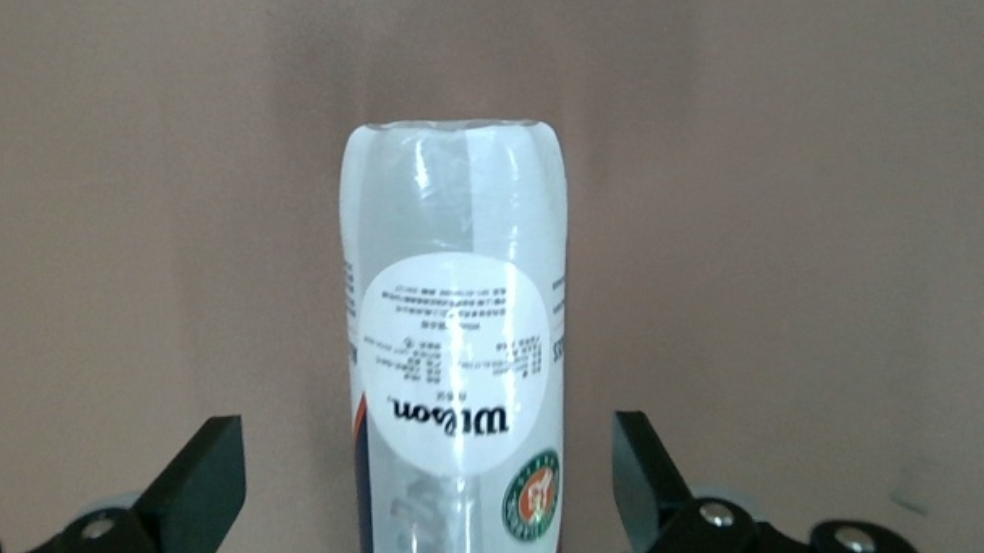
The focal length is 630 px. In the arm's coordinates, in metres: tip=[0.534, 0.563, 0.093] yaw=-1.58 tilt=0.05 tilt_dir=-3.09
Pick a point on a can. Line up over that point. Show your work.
Can: pixel (454, 388)
Spot straight below the gripper: (427, 423)
Error right in the image ~ 0.008 m
Error up in the image ~ 0.013 m
Image right, in the arm's axes = (cos(yaw), sin(yaw)) = (cos(-1.58), sin(-1.58)) = (-0.009, -1.000)
Image up, in the arm's axes = (-sin(yaw), cos(yaw)) = (1.000, -0.009)
Move = error right * image right + error up * image up = 0.008 * (-0.009, -1.000) + 0.013 * (1.000, -0.009) = (0.013, -0.008) m
Target = tip + move = (0.534, 0.563) + (0.013, -0.008) = (0.547, 0.555) m
Distance to move = sqrt(0.013**2 + (-0.008)**2) = 0.015 m
Lined up before moving (within 0.02 m)? 0.015 < 0.02, so yes
